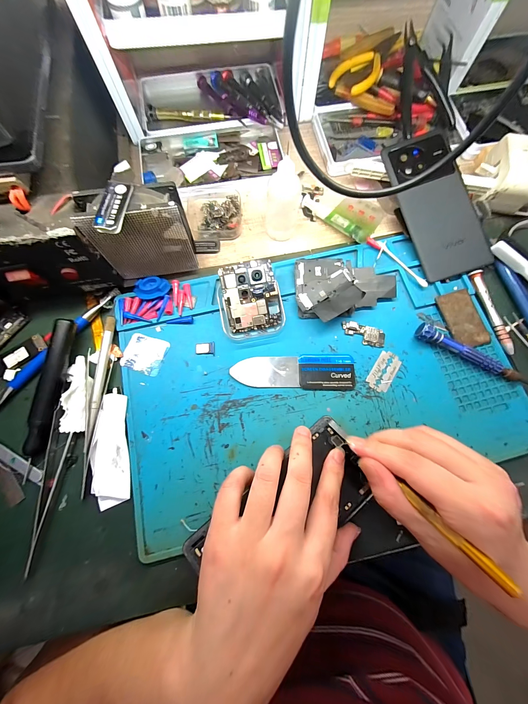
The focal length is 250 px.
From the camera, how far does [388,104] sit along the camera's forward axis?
0.31 m

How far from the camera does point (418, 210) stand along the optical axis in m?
0.27

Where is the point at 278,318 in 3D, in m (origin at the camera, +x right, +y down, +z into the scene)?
(0.015, -0.034, 0.253)

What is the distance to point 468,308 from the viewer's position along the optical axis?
258 mm

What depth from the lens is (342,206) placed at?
0.953 feet

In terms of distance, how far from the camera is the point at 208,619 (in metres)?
0.14

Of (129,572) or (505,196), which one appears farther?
(505,196)

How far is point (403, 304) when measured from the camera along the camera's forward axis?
0.26 meters

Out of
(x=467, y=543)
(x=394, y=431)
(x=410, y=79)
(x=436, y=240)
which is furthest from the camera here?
(x=410, y=79)

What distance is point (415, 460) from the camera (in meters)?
0.17

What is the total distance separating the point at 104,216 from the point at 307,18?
287 mm

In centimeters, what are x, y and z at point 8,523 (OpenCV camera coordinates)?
(-21.8, 14.6, 21.0)

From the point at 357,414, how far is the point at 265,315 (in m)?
0.13

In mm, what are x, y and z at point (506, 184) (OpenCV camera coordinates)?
(256, -177, 259)

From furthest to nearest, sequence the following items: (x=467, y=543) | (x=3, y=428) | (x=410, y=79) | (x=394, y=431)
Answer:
1. (x=410, y=79)
2. (x=3, y=428)
3. (x=394, y=431)
4. (x=467, y=543)

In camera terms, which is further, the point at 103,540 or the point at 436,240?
the point at 436,240

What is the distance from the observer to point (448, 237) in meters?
0.27

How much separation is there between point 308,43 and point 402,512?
451 millimetres

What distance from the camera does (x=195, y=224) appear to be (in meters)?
0.29

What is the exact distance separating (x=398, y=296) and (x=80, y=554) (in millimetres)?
381

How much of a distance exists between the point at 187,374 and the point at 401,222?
288 millimetres

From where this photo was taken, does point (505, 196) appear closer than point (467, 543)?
No

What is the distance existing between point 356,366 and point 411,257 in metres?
0.14
